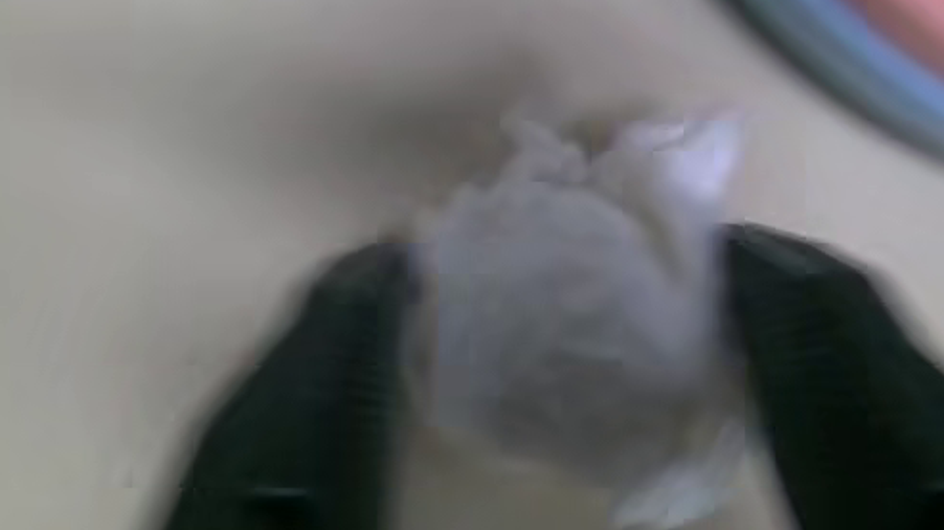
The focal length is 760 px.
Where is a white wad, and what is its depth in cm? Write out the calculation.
Location: (569, 356)
Edge pixels: (421, 325), (720, 323)
Size in pixels = sqrt((720 - 421)**2 + (325 - 323)**2) = 299 px
True size ~ 3.5 cm
Distance = focal length * true size / size in pixels = 760 * 3.5 / 299 = 8.9 cm
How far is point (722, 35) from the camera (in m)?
0.140
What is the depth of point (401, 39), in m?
0.134
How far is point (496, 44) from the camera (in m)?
0.137
